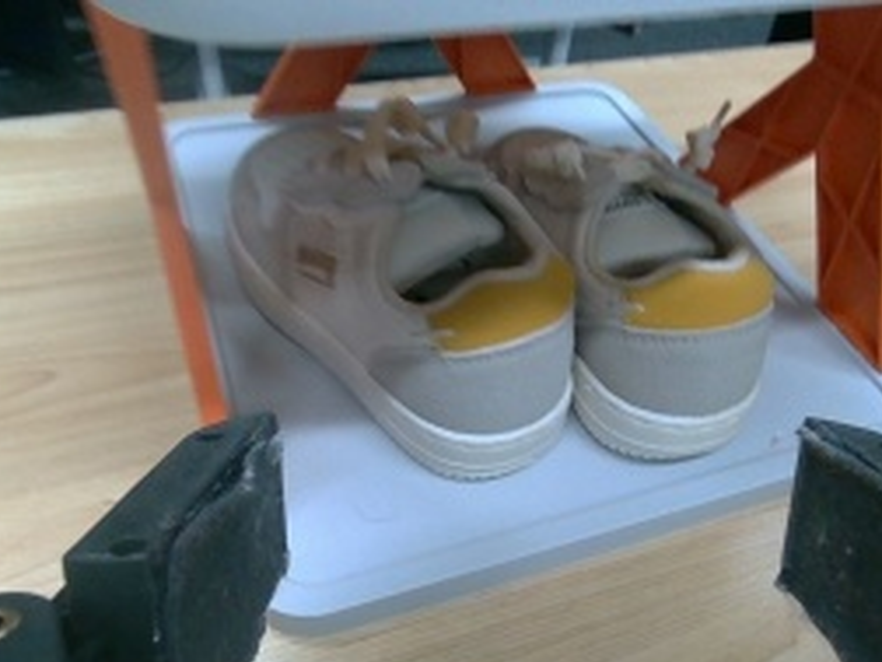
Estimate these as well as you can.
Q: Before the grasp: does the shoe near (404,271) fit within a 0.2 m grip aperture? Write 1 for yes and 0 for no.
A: 1
